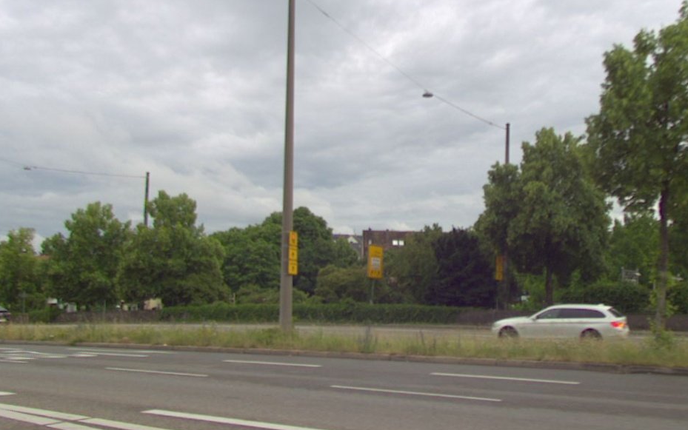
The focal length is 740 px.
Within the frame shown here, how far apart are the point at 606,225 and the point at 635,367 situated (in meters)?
27.1

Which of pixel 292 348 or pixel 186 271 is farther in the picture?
pixel 186 271

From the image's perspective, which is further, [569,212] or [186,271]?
[186,271]

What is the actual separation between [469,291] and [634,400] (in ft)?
106

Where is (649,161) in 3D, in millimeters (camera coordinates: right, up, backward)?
(7134, 1207, -17069)

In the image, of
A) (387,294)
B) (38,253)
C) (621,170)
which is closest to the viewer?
(621,170)

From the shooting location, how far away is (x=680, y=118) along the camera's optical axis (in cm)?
1707

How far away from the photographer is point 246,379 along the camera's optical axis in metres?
14.0

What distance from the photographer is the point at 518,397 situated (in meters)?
11.1

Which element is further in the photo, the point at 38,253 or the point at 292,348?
the point at 38,253

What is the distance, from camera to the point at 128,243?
54.2m

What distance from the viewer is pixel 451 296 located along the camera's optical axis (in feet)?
139

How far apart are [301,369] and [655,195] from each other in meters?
9.32

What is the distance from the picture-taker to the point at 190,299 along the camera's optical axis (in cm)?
5258

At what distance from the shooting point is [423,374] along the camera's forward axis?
15.5 metres

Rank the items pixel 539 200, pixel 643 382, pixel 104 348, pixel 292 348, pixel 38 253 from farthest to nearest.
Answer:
pixel 38 253 → pixel 539 200 → pixel 104 348 → pixel 292 348 → pixel 643 382

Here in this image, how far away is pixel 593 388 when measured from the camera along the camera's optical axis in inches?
484

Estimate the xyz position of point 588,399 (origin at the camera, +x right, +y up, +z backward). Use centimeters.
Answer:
(367, -268, -1076)

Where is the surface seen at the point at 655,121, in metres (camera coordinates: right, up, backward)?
(8.03, 2.34, -18.82)

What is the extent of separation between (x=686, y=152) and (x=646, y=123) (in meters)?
1.34

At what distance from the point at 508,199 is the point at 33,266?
45190 mm

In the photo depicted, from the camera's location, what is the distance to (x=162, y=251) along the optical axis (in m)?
53.9

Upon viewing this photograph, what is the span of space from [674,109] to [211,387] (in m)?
12.1
